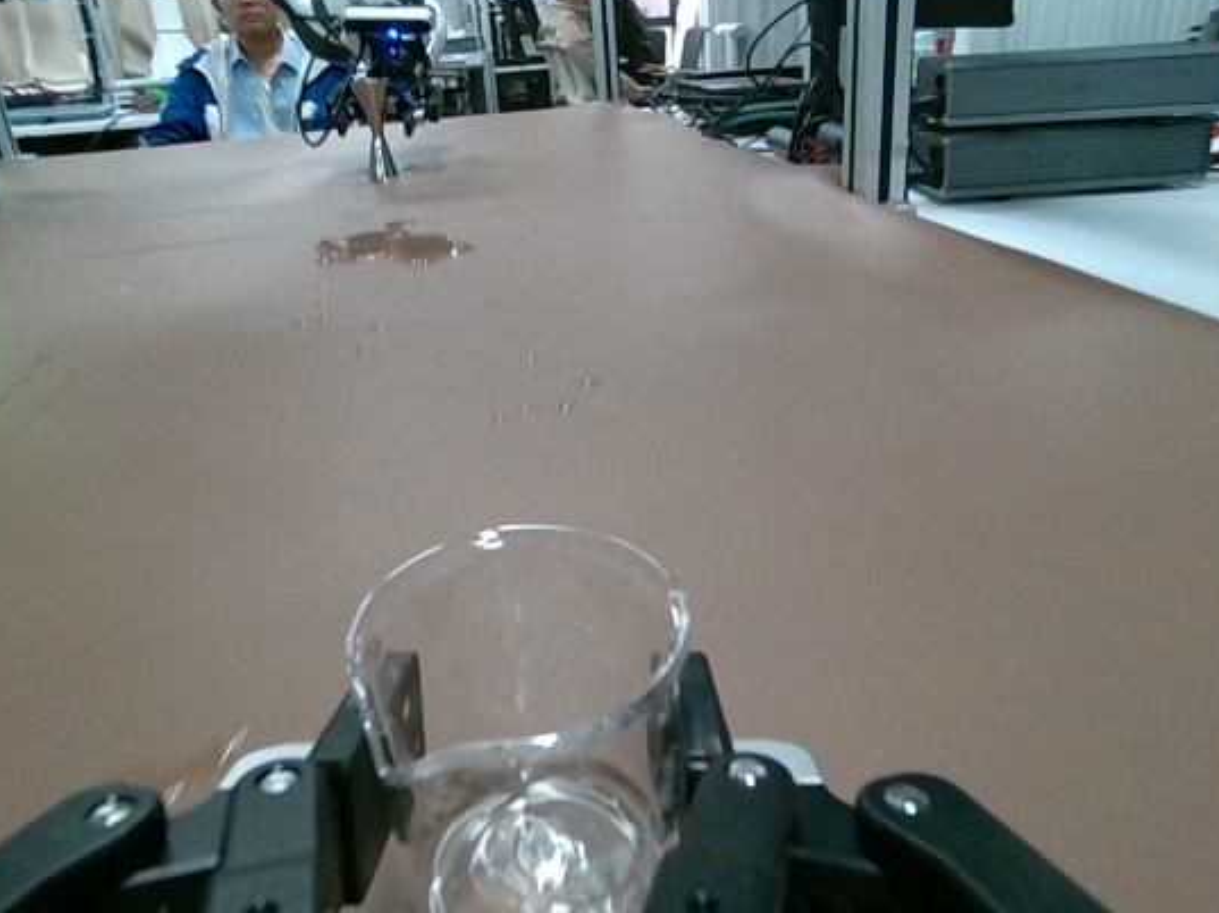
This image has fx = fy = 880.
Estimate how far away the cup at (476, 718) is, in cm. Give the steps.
Physical size ≈ 4.6 cm
Opposite edges: (364, 718), (668, 718)
Size in the image = 668 − 364 = 304 px
Distance from the camera = focal length × physical size / size in the image = 880 × 4.6 / 304 = 13.3 cm
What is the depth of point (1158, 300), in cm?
48.2
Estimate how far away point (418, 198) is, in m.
0.937
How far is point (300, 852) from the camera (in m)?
0.094
